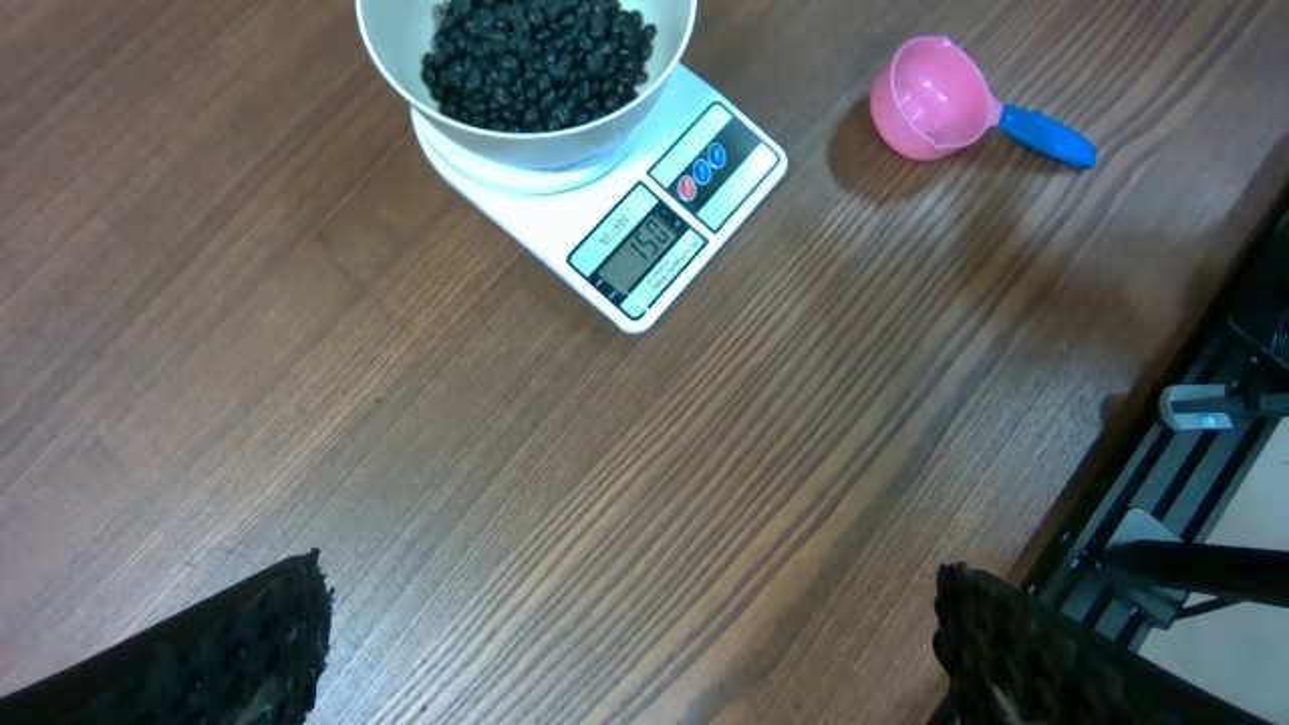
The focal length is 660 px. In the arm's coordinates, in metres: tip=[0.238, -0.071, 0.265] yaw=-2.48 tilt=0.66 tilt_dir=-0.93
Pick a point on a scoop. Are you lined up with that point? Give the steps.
Scoop: pixel (933, 103)
Going straight down, the gripper lands at: (635, 523)
Offset right in the picture ≈ 0.189 m
Offset up in the picture ≈ 0.264 m
Picture right, in the arm's axes = (cos(yaw), sin(yaw)) = (cos(-2.48), sin(-2.48)) = (-0.789, -0.614)
Picture up, in the arm's axes = (-sin(yaw), cos(yaw)) = (0.614, -0.789)
Move = offset right * picture right + offset up * picture up = 0.189 * (-0.789, -0.614) + 0.264 * (0.614, -0.789) = (0.013, -0.324) m
Target = tip + move = (0.238, -0.071) + (0.013, -0.324) = (0.251, -0.395) m
Length of the move = sqrt(0.013^2 + (-0.324)^2) = 0.324 m
Lined up (within 0.02 m)? 0.324 >= 0.02, so no
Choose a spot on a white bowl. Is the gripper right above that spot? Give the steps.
White bowl: pixel (387, 41)
Going straight down, the gripper lands at: (635, 523)
Offset right in the picture ≈ -0.128 m
Offset up in the picture ≈ 0.238 m
Picture right, in the arm's axes = (cos(yaw), sin(yaw)) = (cos(-2.48), sin(-2.48)) = (-0.789, -0.614)
Picture up, in the arm's axes = (-sin(yaw), cos(yaw)) = (0.614, -0.789)
Move = offset right * picture right + offset up * picture up = -0.128 * (-0.789, -0.614) + 0.238 * (0.614, -0.789) = (0.247, -0.109) m
Target = tip + move = (0.238, -0.071) + (0.247, -0.109) = (0.485, -0.180) m
Length of the move = sqrt(0.247^2 + (-0.109)^2) = 0.270 m
Lined up (within 0.02 m)? 0.270 >= 0.02, so no
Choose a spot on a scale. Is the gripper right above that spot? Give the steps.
Scale: pixel (629, 218)
Going straight down, the gripper lands at: (635, 523)
Offset right in the picture ≈ -0.006 m
Offset up in the picture ≈ 0.175 m
Picture right, in the arm's axes = (cos(yaw), sin(yaw)) = (cos(-2.48), sin(-2.48)) = (-0.789, -0.614)
Picture up, in the arm's axes = (-sin(yaw), cos(yaw)) = (0.614, -0.789)
Move = offset right * picture right + offset up * picture up = -0.006 * (-0.789, -0.614) + 0.175 * (0.614, -0.789) = (0.112, -0.134) m
Target = tip + move = (0.238, -0.071) + (0.112, -0.134) = (0.350, -0.205) m
Length of the move = sqrt(0.112^2 + (-0.134)^2) = 0.175 m
Lined up (within 0.02 m)? 0.175 >= 0.02, so no
